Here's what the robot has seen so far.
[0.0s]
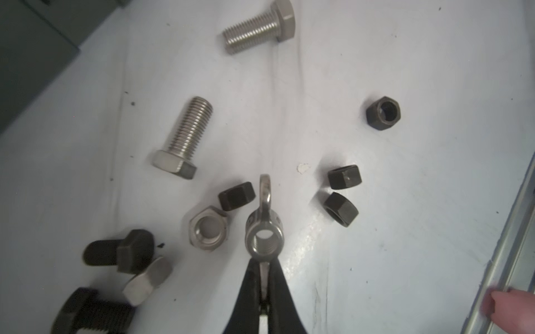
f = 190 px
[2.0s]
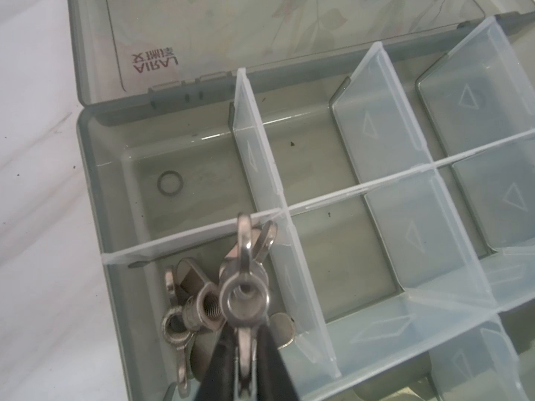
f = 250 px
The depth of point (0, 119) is 14 cm.
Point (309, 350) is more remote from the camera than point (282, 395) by 5 cm.
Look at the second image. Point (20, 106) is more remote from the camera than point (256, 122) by 4 cm.
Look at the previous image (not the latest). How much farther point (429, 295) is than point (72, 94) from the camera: 2 cm.
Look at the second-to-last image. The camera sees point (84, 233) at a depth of 12 cm.
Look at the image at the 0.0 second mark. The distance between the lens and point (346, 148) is 15 cm.
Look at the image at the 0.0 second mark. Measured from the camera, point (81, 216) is 12 cm away.
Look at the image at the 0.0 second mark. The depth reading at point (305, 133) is 14 cm.
